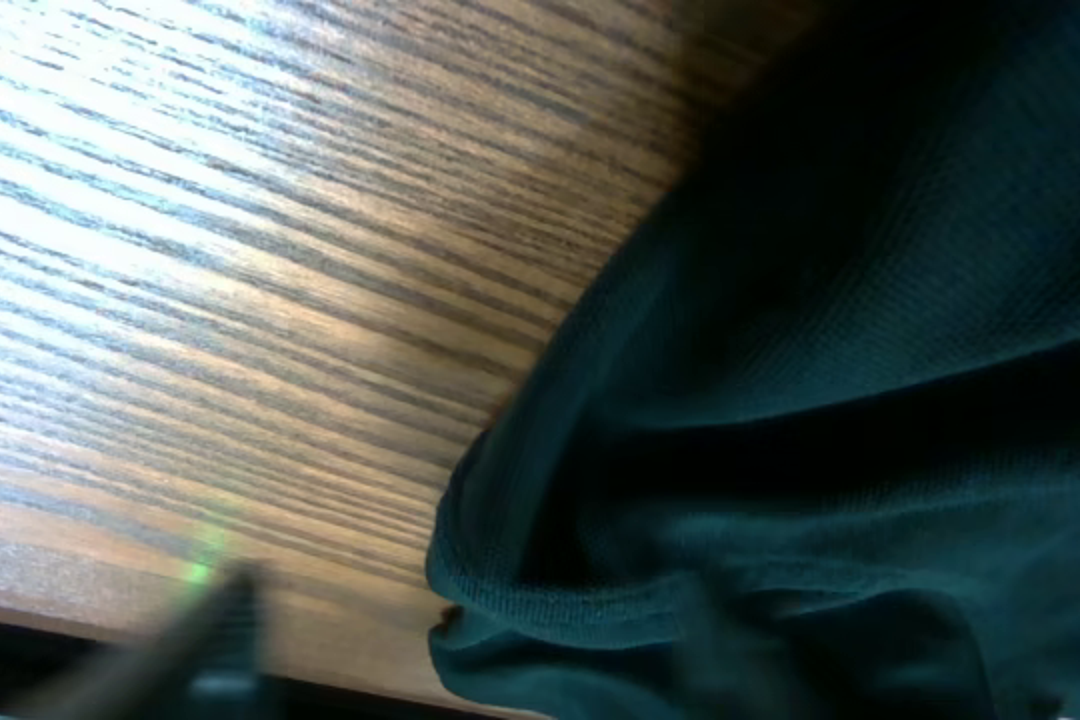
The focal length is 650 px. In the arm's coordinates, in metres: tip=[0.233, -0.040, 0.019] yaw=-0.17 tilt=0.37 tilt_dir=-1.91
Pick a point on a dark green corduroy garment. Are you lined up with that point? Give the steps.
Dark green corduroy garment: at (781, 523)
Where the gripper would land: (481, 500)
Error right in the image ≈ 0.048 m
Error up in the image ≈ 0.000 m
Image right, in the arm's axes = (cos(yaw), sin(yaw)) = (cos(-0.17), sin(-0.17)) = (0.986, -0.169)
Image up, in the arm's axes = (-sin(yaw), cos(yaw)) = (0.169, 0.986)
Move = error right × image right + error up × image up = 0.048 × (0.986, -0.169) + 0.000 × (0.169, 0.986) = (0.047, -0.008) m
Target = tip + move = (0.233, -0.040) + (0.047, -0.008) = (0.280, -0.048) m
Distance to move = √(0.047² + (-0.008)²) = 0.048 m
Lined up (within 0.02 m)? 0.048 ≥ 0.02, so no
